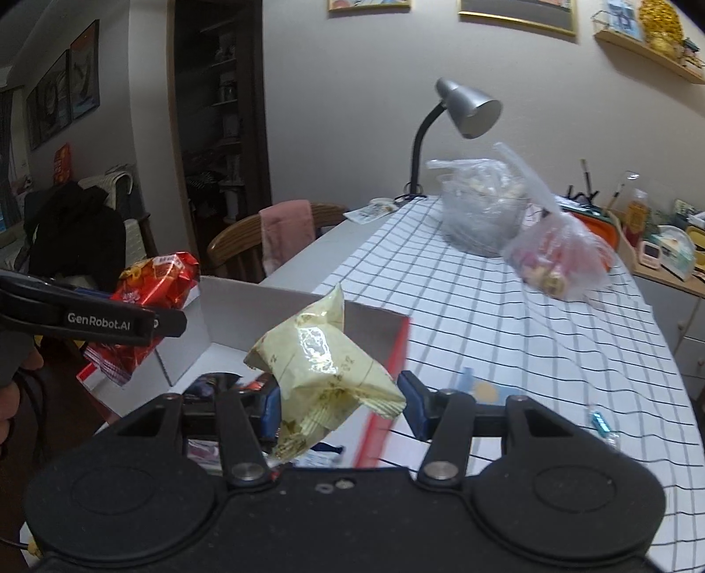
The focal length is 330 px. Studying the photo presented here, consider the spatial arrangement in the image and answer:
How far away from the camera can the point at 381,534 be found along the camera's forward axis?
0.04 meters

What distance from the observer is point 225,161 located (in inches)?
122.88

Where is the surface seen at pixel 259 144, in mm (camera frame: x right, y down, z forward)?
(-741, -1326, 2508)

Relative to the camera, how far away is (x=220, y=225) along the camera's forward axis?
10.392 feet

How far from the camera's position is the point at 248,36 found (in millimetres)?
1973

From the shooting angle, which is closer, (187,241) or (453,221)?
(453,221)

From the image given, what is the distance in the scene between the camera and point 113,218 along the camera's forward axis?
1.40 metres

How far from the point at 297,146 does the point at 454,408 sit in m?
1.26

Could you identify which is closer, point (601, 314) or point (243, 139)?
point (601, 314)

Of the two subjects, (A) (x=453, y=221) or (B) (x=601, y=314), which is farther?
(A) (x=453, y=221)

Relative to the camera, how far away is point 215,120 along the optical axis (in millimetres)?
2907

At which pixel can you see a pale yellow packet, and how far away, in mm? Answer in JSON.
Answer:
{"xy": [326, 375], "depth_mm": 120}

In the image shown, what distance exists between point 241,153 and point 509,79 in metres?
2.66

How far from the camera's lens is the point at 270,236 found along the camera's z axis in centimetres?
88.2

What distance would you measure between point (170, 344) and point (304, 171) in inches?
39.58

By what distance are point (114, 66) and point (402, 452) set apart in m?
2.36

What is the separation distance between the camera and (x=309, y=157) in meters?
1.16

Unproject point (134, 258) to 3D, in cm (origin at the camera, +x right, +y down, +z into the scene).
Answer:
(-121.4, -23.7, 158.2)
